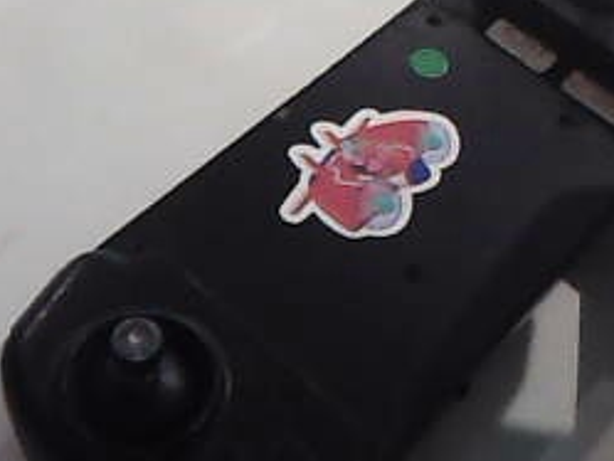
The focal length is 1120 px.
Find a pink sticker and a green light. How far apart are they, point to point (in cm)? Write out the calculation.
Pink sticker: at (371, 173), depth ≈ 27.1 cm
Green light: at (430, 70), depth ≈ 29.4 cm
Gap across the image ≈ 3.1 cm
Depth gap = 29.4 − 27.1 = 2.3 cm
Total distance = √(gap across the image² + depth gap²) = √(3.1² + 2.3²) = 3.9 cm
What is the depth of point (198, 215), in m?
0.250
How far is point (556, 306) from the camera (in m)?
0.296
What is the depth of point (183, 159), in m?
0.296
